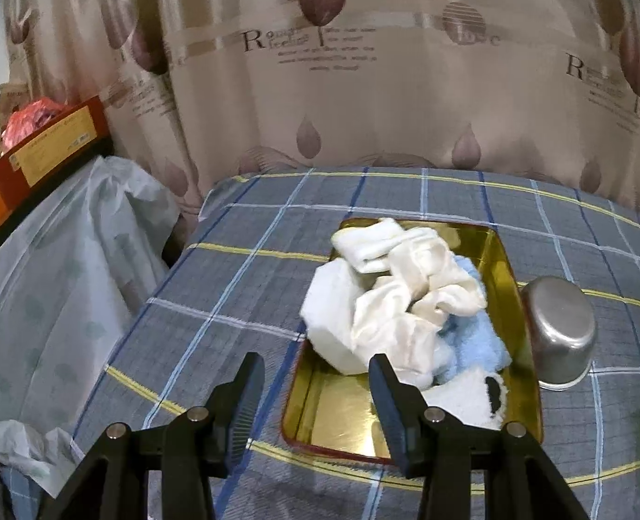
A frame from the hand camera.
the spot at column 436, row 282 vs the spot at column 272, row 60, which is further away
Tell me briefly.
The spot at column 272, row 60 is the more distant one.
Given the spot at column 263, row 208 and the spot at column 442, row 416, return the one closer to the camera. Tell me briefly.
The spot at column 442, row 416 is the nearer one.
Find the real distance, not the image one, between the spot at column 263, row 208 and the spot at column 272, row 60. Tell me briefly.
Around 27.1 cm.
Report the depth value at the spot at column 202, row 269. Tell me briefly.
35.4 cm, roughly.
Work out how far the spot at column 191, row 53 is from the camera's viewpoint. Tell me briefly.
Estimated at 34.8 cm.
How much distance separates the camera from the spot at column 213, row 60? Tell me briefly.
Roughly 38.3 cm from the viewpoint.
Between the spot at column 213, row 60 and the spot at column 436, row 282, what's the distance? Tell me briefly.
~49.5 cm
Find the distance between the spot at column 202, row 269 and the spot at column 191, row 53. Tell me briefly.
It's about 36.6 cm.
